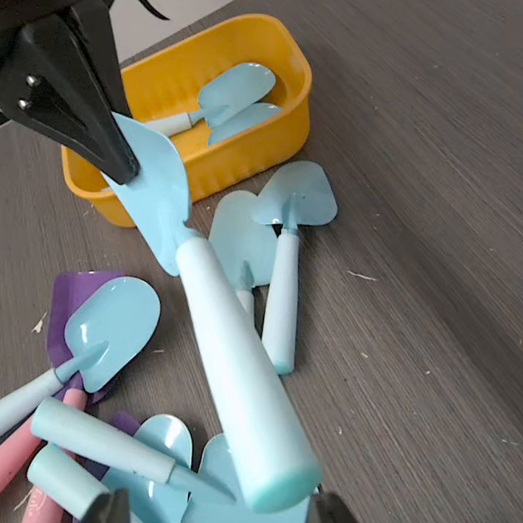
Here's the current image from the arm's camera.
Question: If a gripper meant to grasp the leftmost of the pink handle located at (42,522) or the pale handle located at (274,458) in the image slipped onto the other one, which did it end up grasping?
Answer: the pale handle

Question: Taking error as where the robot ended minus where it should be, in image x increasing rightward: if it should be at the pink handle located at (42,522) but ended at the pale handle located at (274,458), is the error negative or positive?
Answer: positive

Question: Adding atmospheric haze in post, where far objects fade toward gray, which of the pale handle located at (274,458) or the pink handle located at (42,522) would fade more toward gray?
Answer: the pink handle

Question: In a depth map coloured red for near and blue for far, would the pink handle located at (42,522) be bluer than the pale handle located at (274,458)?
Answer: yes

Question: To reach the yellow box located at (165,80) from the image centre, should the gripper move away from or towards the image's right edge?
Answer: away from

